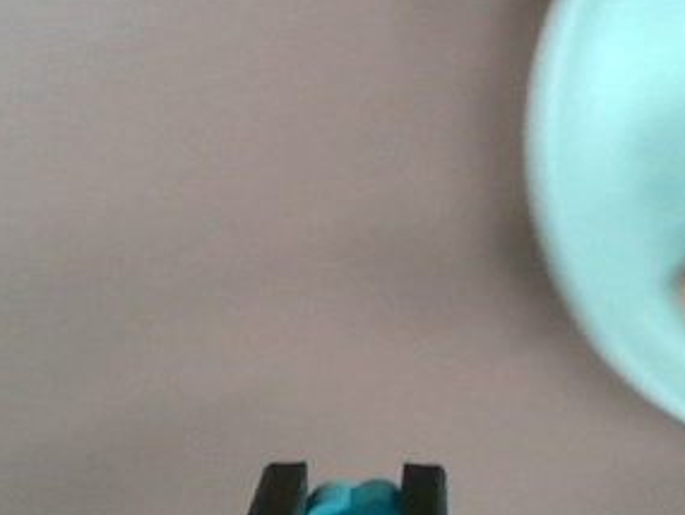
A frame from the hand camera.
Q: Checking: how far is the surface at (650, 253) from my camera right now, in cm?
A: about 25.9cm
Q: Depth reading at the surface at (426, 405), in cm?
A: about 29.1cm
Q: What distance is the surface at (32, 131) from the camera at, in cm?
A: about 26.6cm
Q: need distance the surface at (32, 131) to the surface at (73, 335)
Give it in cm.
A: about 6.4cm
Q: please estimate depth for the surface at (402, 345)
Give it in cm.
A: about 28.4cm
